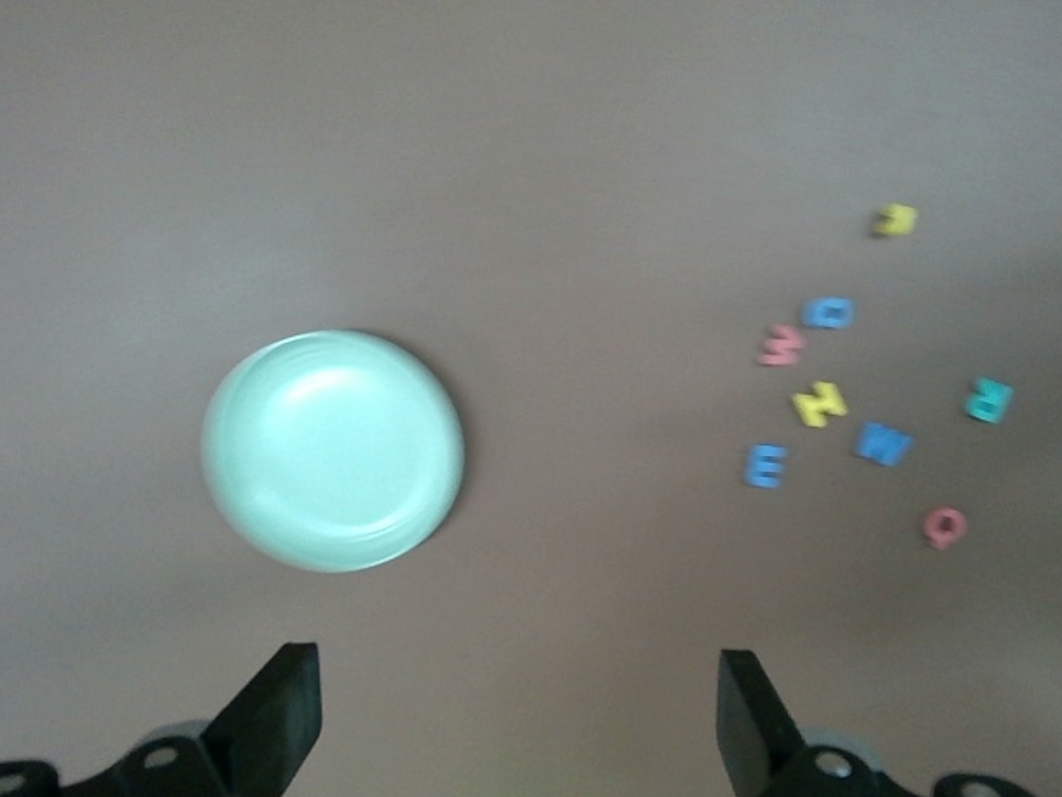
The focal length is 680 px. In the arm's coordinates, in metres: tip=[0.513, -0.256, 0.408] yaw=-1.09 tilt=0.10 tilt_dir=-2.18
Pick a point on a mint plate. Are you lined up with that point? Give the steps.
Mint plate: at (331, 450)
Going straight down, the gripper lands at: (526, 413)
Error right in the image ≈ -0.165 m
Error up in the image ≈ -0.025 m
Image right, in the arm's axes = (cos(yaw), sin(yaw)) = (cos(-1.09), sin(-1.09)) = (0.462, -0.887)
Image up, in the arm's axes = (-sin(yaw), cos(yaw)) = (0.887, 0.462)
Move = error right × image right + error up × image up = -0.165 × (0.462, -0.887) + (-0.025) × (0.887, 0.462) = (-0.098, 0.135) m
New position = tip + move = (0.513, -0.256) + (-0.098, 0.135) = (0.415, -0.121) m
Length of the move = √((-0.098)² + 0.135²) = 0.167 m
Lined up (within 0.02 m)? 0.167 ≥ 0.02, so no
